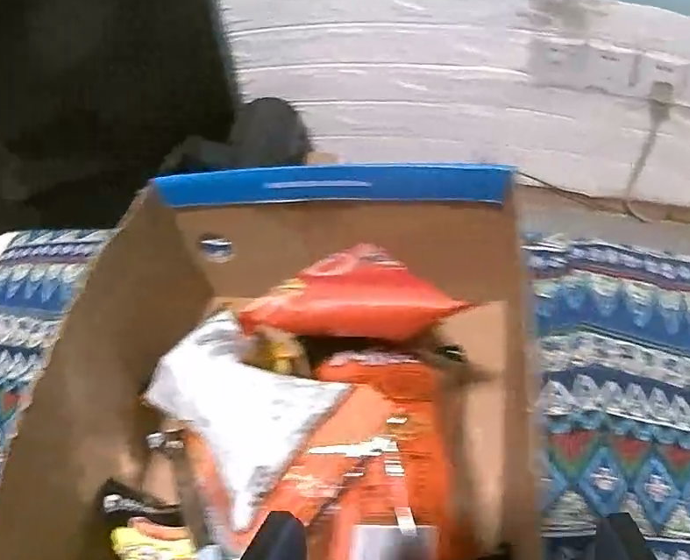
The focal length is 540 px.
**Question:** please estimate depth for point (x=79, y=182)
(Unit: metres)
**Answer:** About 0.610m.

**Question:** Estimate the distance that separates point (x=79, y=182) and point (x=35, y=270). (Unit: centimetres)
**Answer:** Just about 20.8cm.

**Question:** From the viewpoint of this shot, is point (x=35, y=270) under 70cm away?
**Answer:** yes

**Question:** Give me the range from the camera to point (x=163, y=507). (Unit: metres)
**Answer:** Its depth is about 0.256m.

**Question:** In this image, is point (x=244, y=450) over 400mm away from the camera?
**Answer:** no

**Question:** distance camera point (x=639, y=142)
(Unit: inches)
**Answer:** The camera is 32.0in from point (x=639, y=142).

